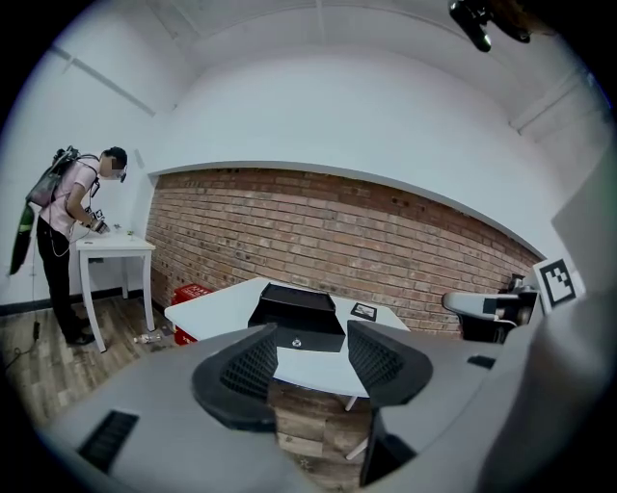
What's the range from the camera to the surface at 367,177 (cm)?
Somewhere near 70.4 cm.
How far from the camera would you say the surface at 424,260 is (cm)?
The camera is 73.2 cm from the surface at 424,260.
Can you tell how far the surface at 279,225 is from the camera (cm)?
About 86.0 cm.
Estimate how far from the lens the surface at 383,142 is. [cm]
64.3 cm.
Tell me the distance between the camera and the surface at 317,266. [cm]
I'd say 82.1 cm.
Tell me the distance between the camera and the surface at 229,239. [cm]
The camera is 90.7 cm from the surface at 229,239.
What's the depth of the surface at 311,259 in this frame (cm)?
Estimated at 82.7 cm.
